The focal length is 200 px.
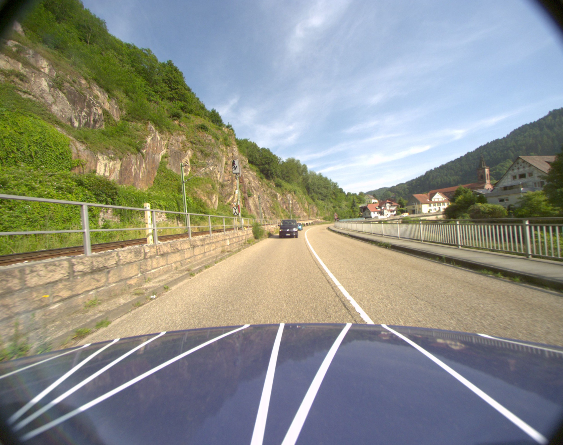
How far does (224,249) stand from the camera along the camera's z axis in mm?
10697

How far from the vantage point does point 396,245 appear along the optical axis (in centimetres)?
1140

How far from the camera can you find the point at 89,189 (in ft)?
42.2

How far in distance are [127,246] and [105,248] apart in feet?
3.86

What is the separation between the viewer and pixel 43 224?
10.4 metres

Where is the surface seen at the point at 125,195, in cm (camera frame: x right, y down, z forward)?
(-1192, -223, 1502)

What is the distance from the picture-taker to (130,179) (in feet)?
79.8

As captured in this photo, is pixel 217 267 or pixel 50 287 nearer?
pixel 50 287

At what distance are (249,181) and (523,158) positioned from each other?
223ft

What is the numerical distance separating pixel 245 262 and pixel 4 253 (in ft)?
29.2

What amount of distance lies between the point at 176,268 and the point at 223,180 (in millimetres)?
40301

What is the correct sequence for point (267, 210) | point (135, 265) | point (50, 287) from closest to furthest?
point (50, 287), point (135, 265), point (267, 210)

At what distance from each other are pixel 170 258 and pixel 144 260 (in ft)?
3.77

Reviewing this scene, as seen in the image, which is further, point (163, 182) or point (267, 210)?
point (267, 210)

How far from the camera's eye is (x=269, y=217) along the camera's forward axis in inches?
2395

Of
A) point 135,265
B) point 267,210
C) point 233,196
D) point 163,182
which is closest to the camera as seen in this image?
point 135,265

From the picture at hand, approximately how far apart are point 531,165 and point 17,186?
260 feet

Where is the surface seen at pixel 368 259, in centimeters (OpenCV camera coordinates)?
(377, 152, 865)

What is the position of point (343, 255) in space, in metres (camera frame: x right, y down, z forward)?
(3.01, 1.54, 9.83)

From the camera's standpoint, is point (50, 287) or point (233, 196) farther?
point (233, 196)

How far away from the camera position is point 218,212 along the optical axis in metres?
36.5

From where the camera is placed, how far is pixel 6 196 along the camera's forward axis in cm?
937

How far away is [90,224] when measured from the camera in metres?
12.7
